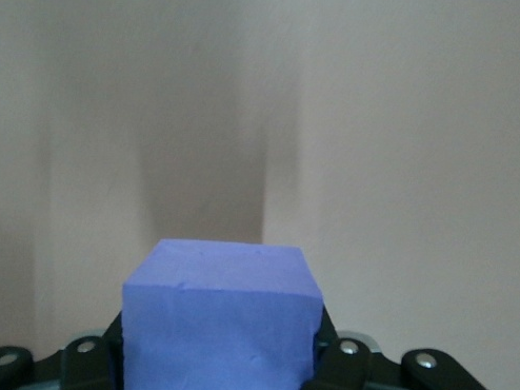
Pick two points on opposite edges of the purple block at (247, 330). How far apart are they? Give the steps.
Actual span ≈ 5.6 cm
Opposite edges: (123, 330), (316, 330)
Span in pixels = 316 - 123 = 193 px
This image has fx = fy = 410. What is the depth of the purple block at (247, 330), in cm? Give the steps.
Distance = focal length × actual span / span in pixels = 410 × 5.6 / 193 = 11.9 cm
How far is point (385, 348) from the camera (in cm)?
24.7
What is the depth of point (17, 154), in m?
0.232
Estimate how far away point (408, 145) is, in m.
0.241
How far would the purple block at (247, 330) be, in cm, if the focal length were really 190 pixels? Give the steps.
Distance = focal length × actual span / span in pixels = 190 × 5.6 / 193 = 5.5 cm
